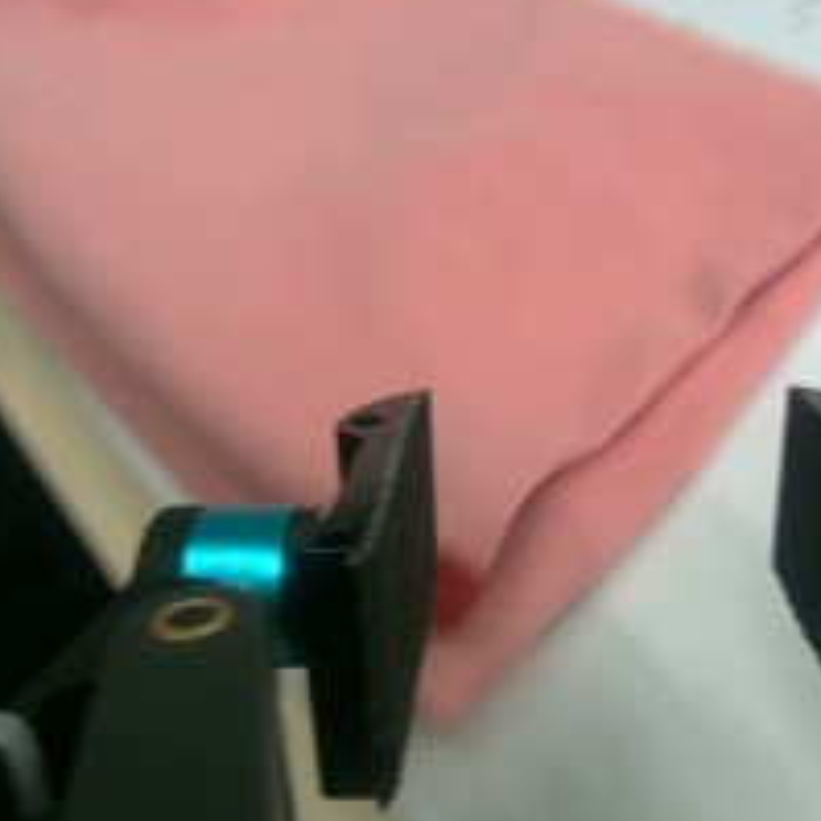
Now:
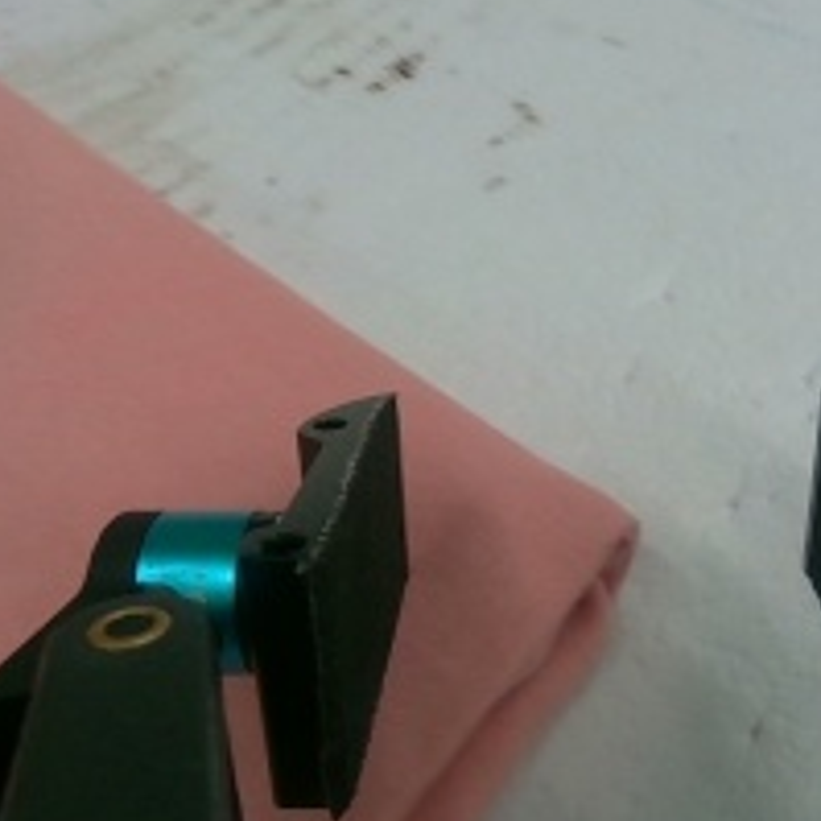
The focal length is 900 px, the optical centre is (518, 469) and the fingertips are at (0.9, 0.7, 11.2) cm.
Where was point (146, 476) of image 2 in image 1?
[670, 72]
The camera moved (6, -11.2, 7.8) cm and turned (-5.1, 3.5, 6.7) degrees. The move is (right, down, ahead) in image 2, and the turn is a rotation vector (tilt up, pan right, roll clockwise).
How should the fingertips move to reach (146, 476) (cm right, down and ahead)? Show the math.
Match in image 1: (670, 72)
Lens distortion: small
Corrected for the turn = (670, 72) rotated by (5.1, -3.5, -6.7) degrees = (566, -37)
Disparity in y = -37 - 476 = -513 px
Pixels from centre = -37 - 469 = -506 px
Depth = (focal length × move down - pixels from centre × move ahead) / disparity = (900 × (-11.2) - (-506) × 7.8) / (-513) = (-10080 - (-3946.8)) / (-513) = -6133.2 / (-513) = 12.0 cm
Right of the camera = (x - centre x) × depth / focal length = (146 - 518) × 12.0 / 900 = -5.0 cm
Down from the camera = (y - centre y) × depth / focal length = (476 - 469) × 12.0 / 900 = 0.1 cm
Offset = (right, down, depth) - fingertips = (-5.0, 0.1, 12.0) - (0.9, 0.7, 11.2) = (-5.9, -0.6, 0.8) cm
Is that point where the fingertips would close? no
